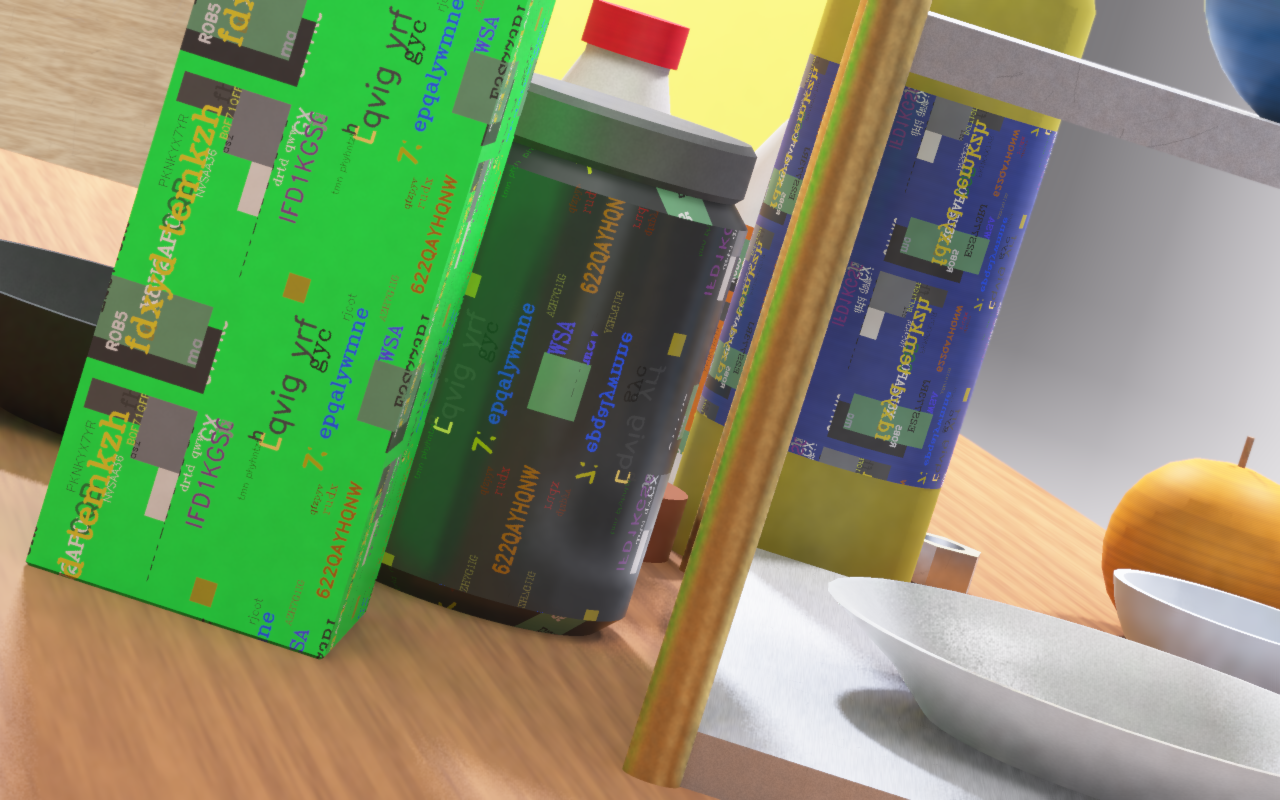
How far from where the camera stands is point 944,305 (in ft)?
4.045

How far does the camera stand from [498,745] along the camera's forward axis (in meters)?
0.900

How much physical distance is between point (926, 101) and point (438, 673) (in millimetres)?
327

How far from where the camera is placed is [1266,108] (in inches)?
41.09

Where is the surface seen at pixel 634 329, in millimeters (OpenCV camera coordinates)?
(-1, -17, 1034)

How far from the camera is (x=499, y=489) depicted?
103.3cm

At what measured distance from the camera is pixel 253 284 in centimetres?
92.2

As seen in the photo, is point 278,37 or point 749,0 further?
point 749,0

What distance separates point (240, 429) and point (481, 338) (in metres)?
0.118

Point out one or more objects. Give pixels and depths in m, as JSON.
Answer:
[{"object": "jar", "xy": [571, 364], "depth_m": 1.030}]

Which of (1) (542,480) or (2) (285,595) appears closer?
(2) (285,595)

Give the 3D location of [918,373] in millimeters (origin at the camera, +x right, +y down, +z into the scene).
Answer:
(80, -8, 1234)

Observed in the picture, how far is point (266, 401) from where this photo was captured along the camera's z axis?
3.033 feet

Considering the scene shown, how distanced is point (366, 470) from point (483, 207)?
0.076m

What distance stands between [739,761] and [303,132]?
6.44 inches

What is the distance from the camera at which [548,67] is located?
319.1cm

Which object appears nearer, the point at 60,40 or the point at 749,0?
the point at 749,0

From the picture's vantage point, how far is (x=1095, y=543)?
5.305ft
